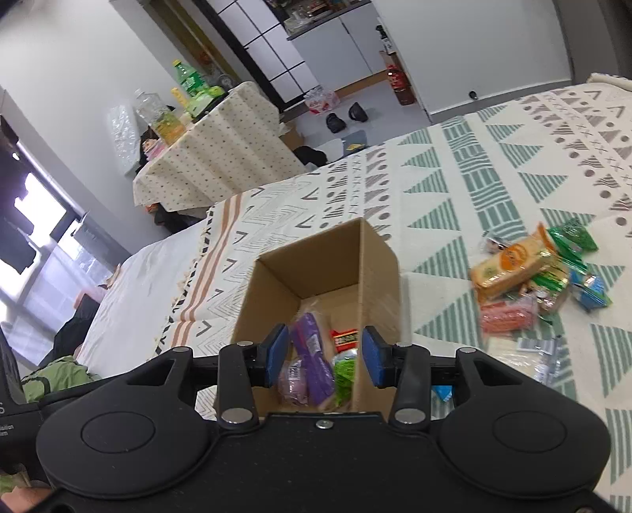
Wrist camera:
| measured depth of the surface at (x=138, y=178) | 82.7 centimetres |
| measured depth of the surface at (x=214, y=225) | 74.6 centimetres |
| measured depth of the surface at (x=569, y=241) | 22.4 centimetres |
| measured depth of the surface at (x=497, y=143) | 40.2 centimetres |
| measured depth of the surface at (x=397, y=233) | 40.2 centimetres |
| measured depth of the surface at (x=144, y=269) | 91.7 centimetres |
